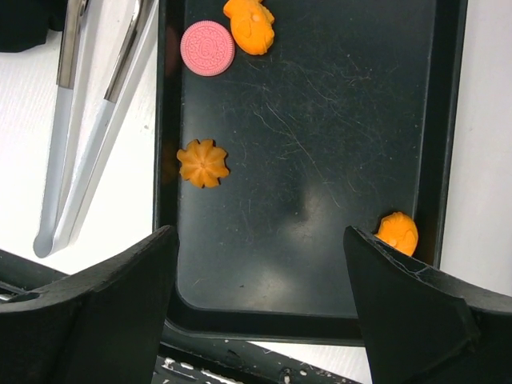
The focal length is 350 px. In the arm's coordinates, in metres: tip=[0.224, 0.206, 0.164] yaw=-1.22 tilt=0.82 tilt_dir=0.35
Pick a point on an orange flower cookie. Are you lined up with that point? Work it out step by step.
Orange flower cookie: at (398, 234)
Spot straight below the gripper: (263, 200)
Gap right in the image ≈ 0.115 m
Gap up in the image ≈ -0.027 m
Image right, in the arm's axes = (cos(yaw), sin(yaw)) = (cos(-1.22), sin(-1.22)) = (0.344, -0.939)
Image up, in the arm's axes = (-sin(yaw), cos(yaw)) = (0.939, 0.344)
Move = gap right · image right + gap up · image up = 0.115 · (0.344, -0.939) + (-0.027) · (0.939, 0.344) = (0.014, -0.117) m
Target = tip + move = (0.224, 0.206) + (0.014, -0.117) = (0.238, 0.089) m
Distance to move = √(0.014² + (-0.117)²) = 0.118 m
Lined up (within 0.02 m)? 0.118 ≥ 0.02, so no
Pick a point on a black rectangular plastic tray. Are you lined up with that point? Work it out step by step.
Black rectangular plastic tray: at (328, 112)
Spot straight below the gripper: (263, 200)
Gap right in the image ≈ 0.057 m
Gap up in the image ≈ 0.077 m
Image right, in the arm's axes = (cos(yaw), sin(yaw)) = (cos(-1.22), sin(-1.22)) = (0.344, -0.939)
Image up, in the arm's axes = (-sin(yaw), cos(yaw)) = (0.939, 0.344)
Move = gap right · image right + gap up · image up = 0.057 · (0.344, -0.939) + 0.077 · (0.939, 0.344) = (0.092, -0.027) m
Target = tip + move = (0.224, 0.206) + (0.092, -0.027) = (0.316, 0.179) m
Distance to move = √(0.092² + (-0.027)²) = 0.096 m
Lined up (within 0.02 m)? 0.096 ≥ 0.02, so no
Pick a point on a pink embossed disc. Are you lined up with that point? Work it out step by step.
Pink embossed disc: at (207, 46)
Spot straight below the gripper: (263, 200)
Gap right in the image ≈ -0.046 m
Gap up in the image ≈ 0.131 m
Image right, in the arm's axes = (cos(yaw), sin(yaw)) = (cos(-1.22), sin(-1.22)) = (0.344, -0.939)
Image up, in the arm's axes = (-sin(yaw), cos(yaw)) = (0.939, 0.344)
Move = gap right · image right + gap up · image up = -0.046 · (0.344, -0.939) + 0.131 · (0.939, 0.344) = (0.107, 0.088) m
Target = tip + move = (0.224, 0.206) + (0.107, 0.088) = (0.331, 0.294) m
Distance to move = √(0.107² + 0.088²) = 0.139 m
Lined up (within 0.02 m)? 0.139 ≥ 0.02, so no
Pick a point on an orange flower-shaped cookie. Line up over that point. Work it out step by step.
Orange flower-shaped cookie: at (202, 156)
Spot straight below the gripper: (263, 200)
Gap right in the image ≈ -0.051 m
Gap up in the image ≈ 0.039 m
Image right, in the arm's axes = (cos(yaw), sin(yaw)) = (cos(-1.22), sin(-1.22)) = (0.344, -0.939)
Image up, in the arm's axes = (-sin(yaw), cos(yaw)) = (0.939, 0.344)
Move = gap right · image right + gap up · image up = -0.051 · (0.344, -0.939) + 0.039 · (0.939, 0.344) = (0.019, 0.061) m
Target = tip + move = (0.224, 0.206) + (0.019, 0.061) = (0.243, 0.267) m
Distance to move = √(0.019² + 0.061²) = 0.064 m
Already lined up (within 0.02 m)? 0.064 ≥ 0.02, so no
